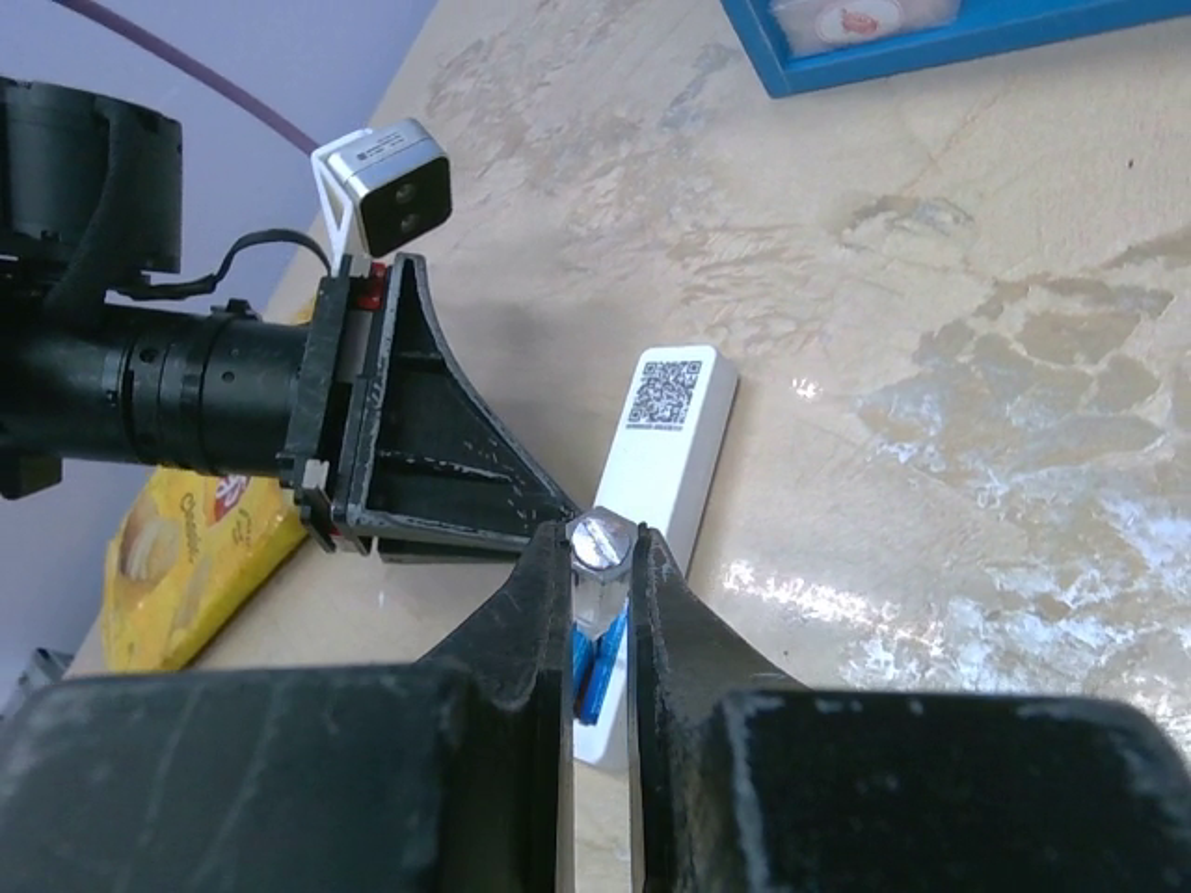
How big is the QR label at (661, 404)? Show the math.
True size ≈ 2.7 cm
Edges: (654, 429), (674, 361)
Size in pixels = √((674 - 654)² + (429 - 361)²) = 71 px
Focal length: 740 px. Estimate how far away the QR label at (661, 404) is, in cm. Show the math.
Depth = focal length · true size / size in pixels = 740 · 2.7 / 71 = 28.1 cm
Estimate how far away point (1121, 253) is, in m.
0.219
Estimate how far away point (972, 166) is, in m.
0.261
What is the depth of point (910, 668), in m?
0.204
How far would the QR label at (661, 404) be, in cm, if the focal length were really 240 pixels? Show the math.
Depth = focal length · true size / size in pixels = 240 · 2.7 / 71 = 9.1 cm
